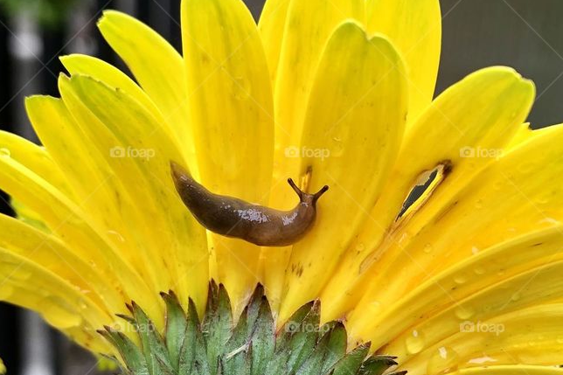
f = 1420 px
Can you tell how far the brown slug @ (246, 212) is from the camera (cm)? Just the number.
15.5

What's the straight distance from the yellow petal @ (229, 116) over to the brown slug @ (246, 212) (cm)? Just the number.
1.1

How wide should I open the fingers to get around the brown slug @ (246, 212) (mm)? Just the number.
4

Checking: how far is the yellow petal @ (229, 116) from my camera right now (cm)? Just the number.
15.7

